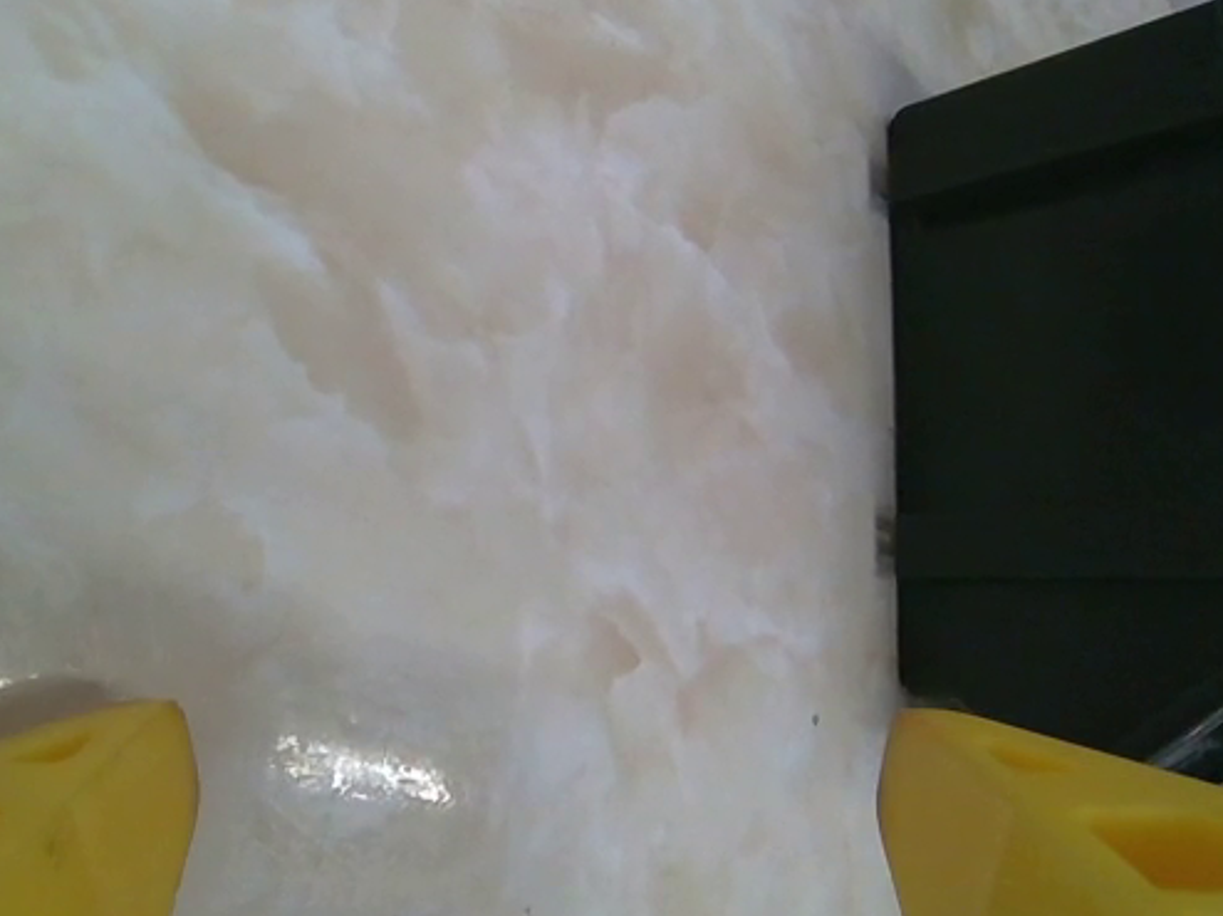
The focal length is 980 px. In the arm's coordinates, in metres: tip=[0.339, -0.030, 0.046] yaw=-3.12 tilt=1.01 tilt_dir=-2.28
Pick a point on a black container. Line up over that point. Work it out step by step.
Black container: pixel (1115, 211)
Spot straight below the gripper: (332, 728)
Error right in the picture ≈ 0.149 m
Error up in the picture ≈ 0.097 m
Picture right, in the arm's axes = (cos(yaw), sin(yaw)) = (cos(-3.12), sin(-3.12)) = (-1.000, -0.022)
Picture up, in the arm's axes = (-sin(yaw), cos(yaw)) = (0.022, -1.000)
Move = error right × picture right + error up × picture up = 0.149 × (-1.000, -0.022) + 0.097 × (0.022, -1.000) = (-0.147, -0.100) m
Goal = tip + move = (0.339, -0.030) + (-0.147, -0.100) = (0.192, -0.130) m
Distance to move = √((-0.147)² + (-0.100)²) = 0.178 m
Lined up to begin with (within 0.02 m)? 0.178 ≥ 0.02, so no
